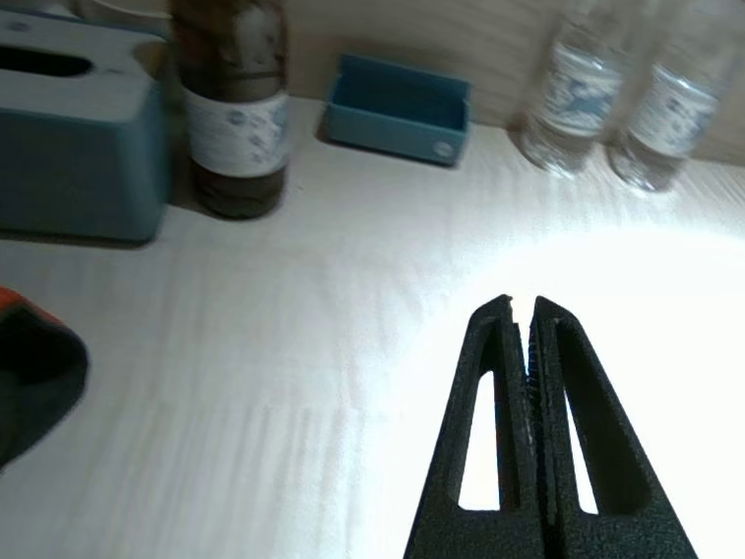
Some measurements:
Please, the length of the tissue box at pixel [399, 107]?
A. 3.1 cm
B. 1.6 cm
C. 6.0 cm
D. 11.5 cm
D. 11.5 cm
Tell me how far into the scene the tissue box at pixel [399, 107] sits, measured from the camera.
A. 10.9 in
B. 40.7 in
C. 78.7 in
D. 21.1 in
D. 21.1 in
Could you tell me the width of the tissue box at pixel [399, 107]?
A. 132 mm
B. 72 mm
B. 72 mm
